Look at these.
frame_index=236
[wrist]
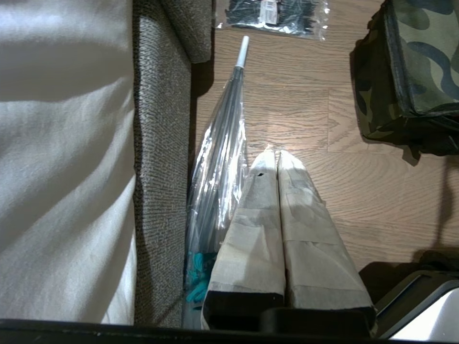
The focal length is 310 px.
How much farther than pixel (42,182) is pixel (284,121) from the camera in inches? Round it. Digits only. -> 18
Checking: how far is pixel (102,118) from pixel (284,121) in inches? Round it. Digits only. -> 18
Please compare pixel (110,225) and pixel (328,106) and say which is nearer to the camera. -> pixel (110,225)
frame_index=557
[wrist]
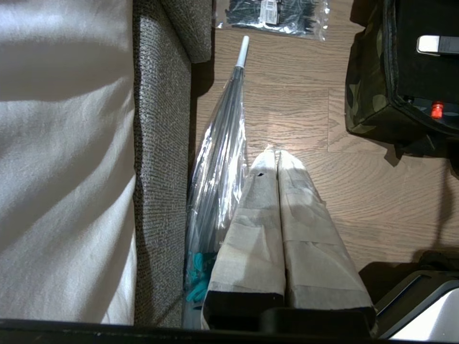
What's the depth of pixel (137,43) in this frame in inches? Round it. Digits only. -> 12
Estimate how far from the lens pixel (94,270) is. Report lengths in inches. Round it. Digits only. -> 8
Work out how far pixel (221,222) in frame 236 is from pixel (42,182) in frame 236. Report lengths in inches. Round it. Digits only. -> 16
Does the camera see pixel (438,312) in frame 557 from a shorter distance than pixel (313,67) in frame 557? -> Yes.
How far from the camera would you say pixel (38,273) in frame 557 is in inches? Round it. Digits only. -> 7
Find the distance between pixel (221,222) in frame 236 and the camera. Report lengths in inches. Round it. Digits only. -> 21
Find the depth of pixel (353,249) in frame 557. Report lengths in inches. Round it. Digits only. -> 23
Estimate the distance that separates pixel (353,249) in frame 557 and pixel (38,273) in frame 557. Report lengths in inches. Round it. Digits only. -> 22
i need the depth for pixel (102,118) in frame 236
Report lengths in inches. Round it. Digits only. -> 9
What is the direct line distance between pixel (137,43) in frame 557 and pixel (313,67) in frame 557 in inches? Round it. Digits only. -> 17
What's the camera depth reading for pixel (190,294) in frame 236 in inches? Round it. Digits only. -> 20
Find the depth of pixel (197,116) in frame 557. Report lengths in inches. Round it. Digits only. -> 25
